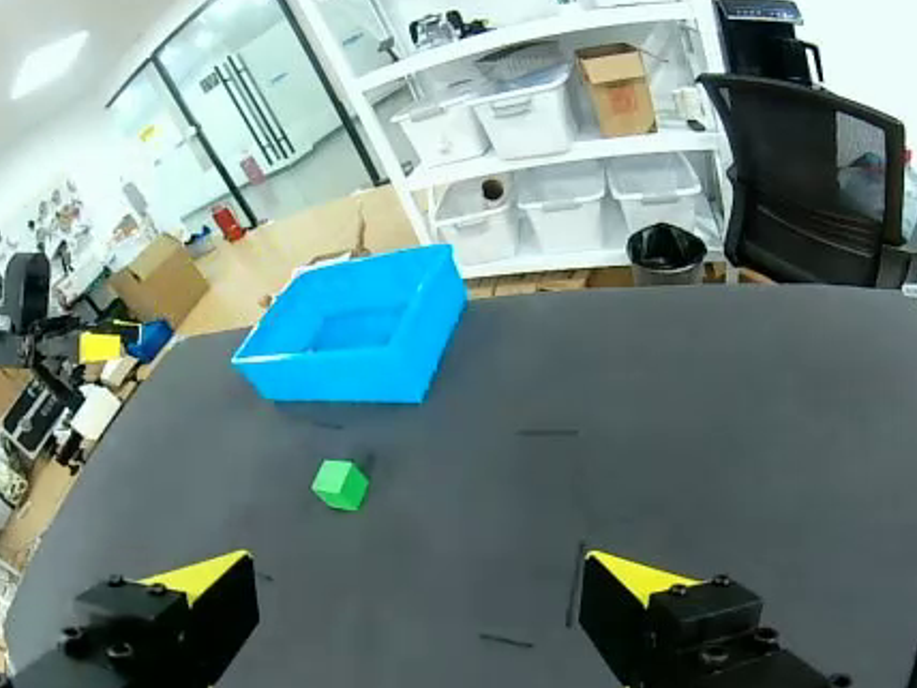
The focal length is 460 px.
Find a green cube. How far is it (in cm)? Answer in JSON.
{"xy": [341, 485], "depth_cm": 34.6}
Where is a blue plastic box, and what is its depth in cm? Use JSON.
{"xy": [361, 328], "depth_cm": 54.2}
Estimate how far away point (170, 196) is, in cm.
376.4
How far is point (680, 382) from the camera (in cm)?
32.3
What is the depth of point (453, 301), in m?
0.47
